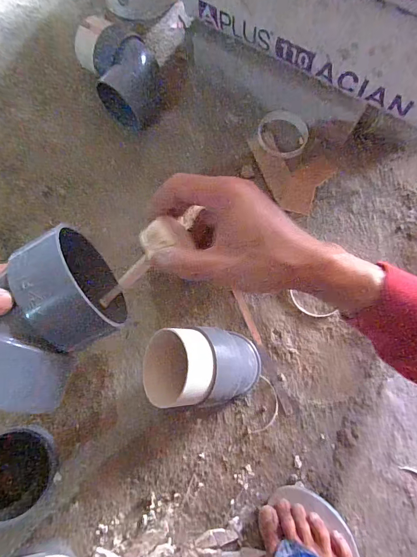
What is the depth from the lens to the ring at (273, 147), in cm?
61.8
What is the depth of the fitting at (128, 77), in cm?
62.6
